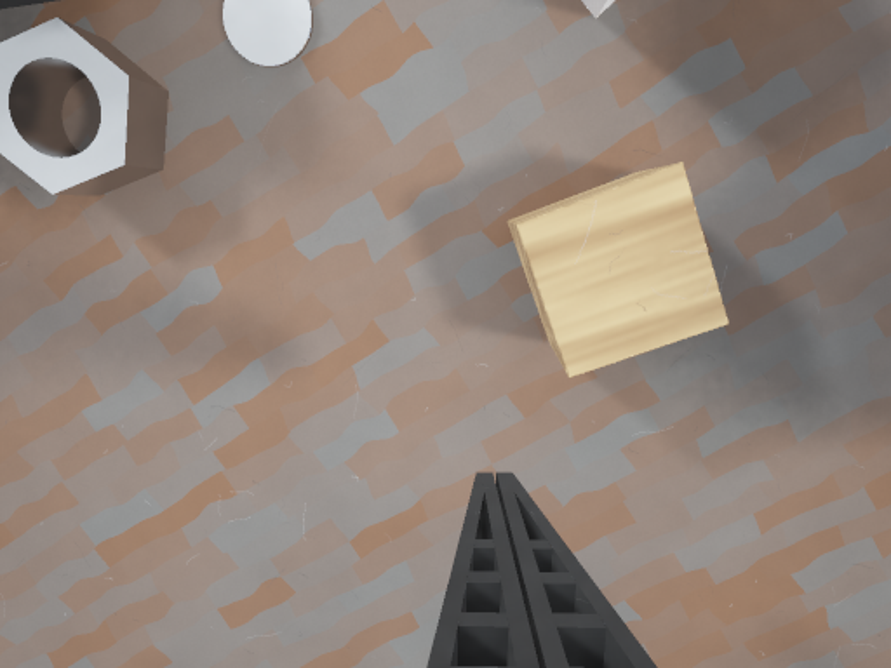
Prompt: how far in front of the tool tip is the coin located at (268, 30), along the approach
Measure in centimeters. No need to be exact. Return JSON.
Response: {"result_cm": 8}

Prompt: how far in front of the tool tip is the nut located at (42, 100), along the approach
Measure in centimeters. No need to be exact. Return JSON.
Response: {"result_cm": 7}

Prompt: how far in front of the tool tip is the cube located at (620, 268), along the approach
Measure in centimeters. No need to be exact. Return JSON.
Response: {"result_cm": 3}

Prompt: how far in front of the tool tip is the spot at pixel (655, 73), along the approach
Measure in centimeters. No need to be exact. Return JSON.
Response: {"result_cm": 7}

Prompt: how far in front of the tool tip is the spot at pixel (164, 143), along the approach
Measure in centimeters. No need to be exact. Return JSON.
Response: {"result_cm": 8}

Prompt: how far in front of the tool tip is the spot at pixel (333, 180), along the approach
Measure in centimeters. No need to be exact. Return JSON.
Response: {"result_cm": 8}

